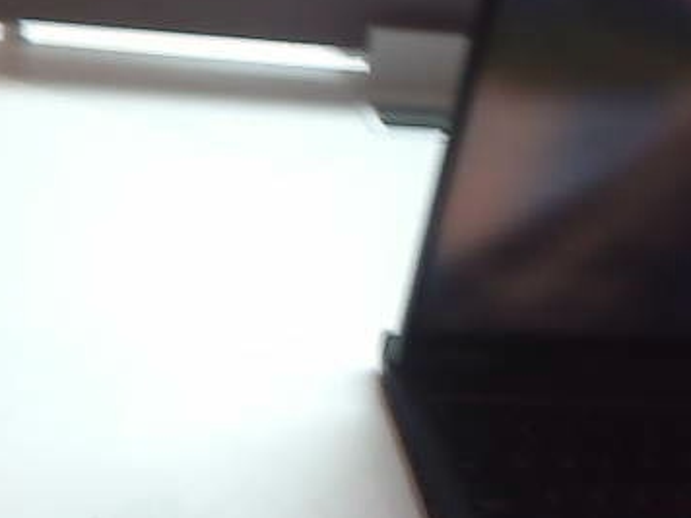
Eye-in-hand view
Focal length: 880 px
Need depth of the point at (575, 297) from the camera.
Options: 164.7 inches | 35.6 inches | 76.5 inches | 16.5 inches
16.5 inches
Which sits in front relative to the camera, the point at (354, 26) or the point at (612, 200)?
Options: the point at (354, 26) | the point at (612, 200)
the point at (612, 200)
Tell me how far into the scene the point at (400, 338) sits, measured from the camera.
Options: 16.3 inches | 23.7 inches
16.3 inches
Is the point at (99, 181) further back in the scene than the point at (379, 117)?
Options: Yes | No
No
Kindly provide the distance between the point at (400, 338) and the point at (379, 117).
Options: 14.4 inches | 7.3 inches
14.4 inches
Along the viewing direction, how far away is the point at (352, 404)?
Options: 7.8 inches | 16.6 inches | 3.7 inches
16.6 inches
